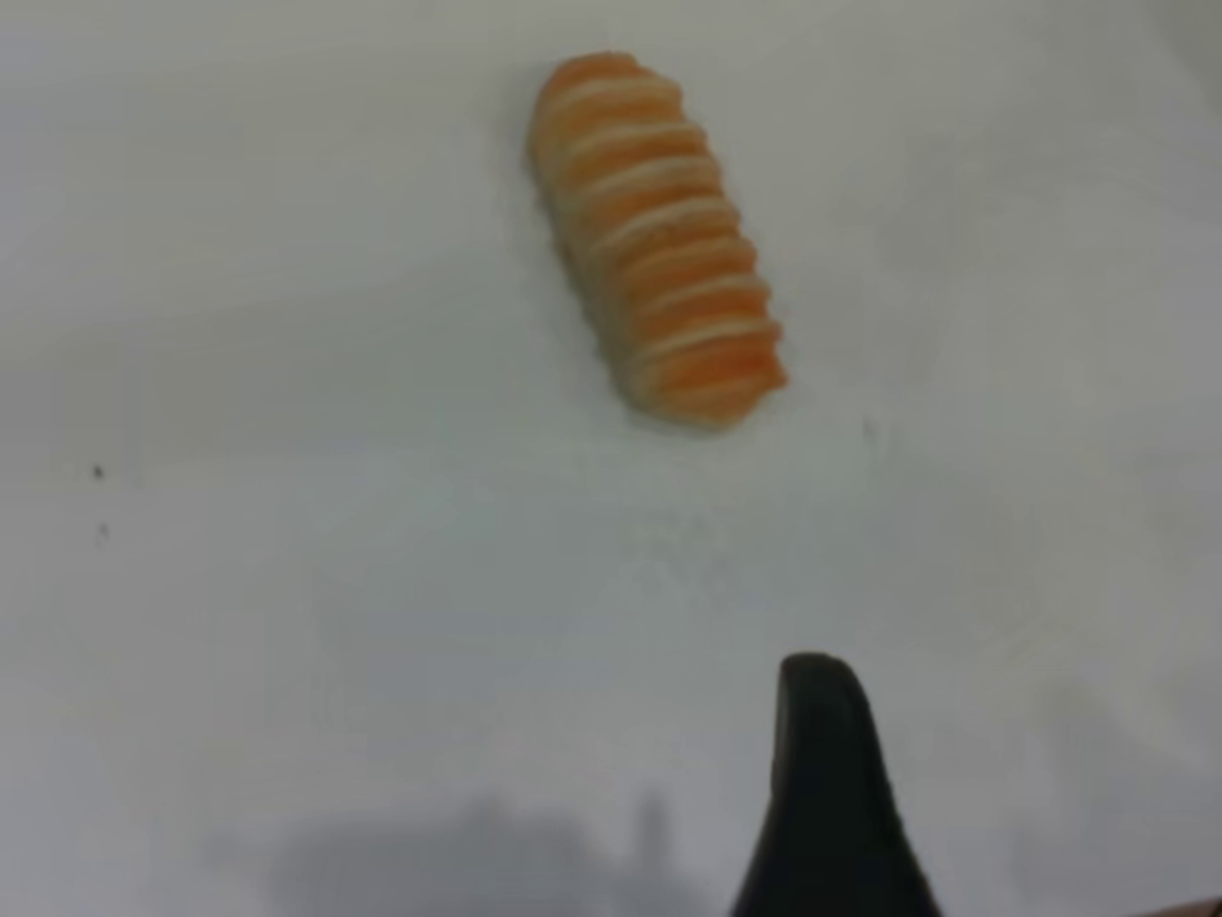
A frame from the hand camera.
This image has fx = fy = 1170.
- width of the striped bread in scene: 61 mm
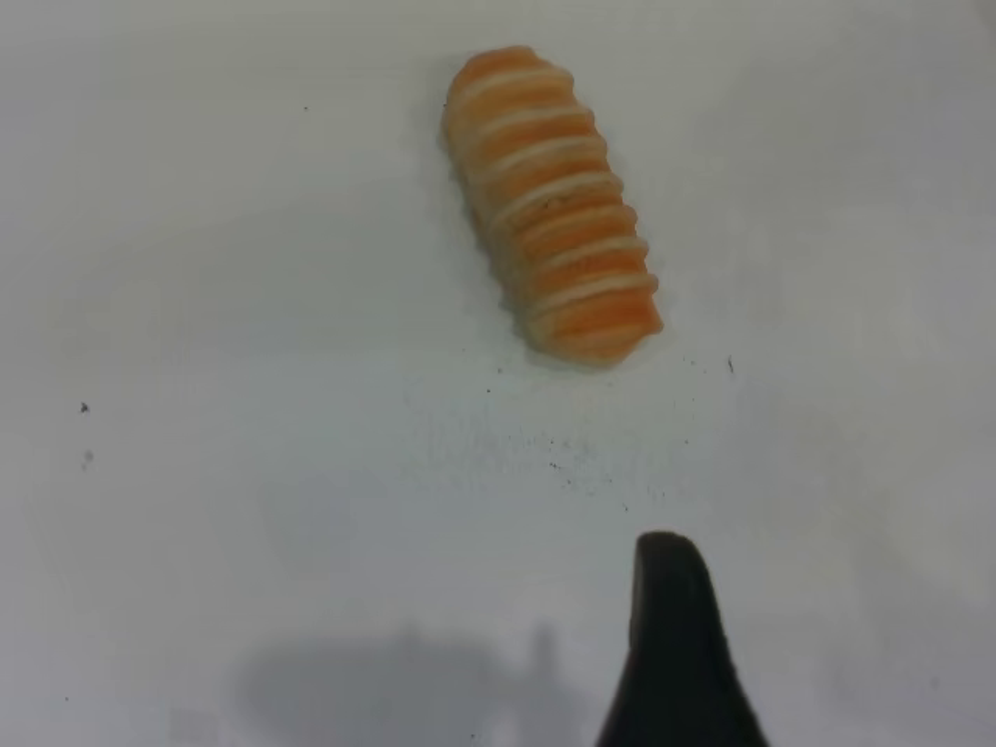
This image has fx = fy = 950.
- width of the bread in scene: 63 mm
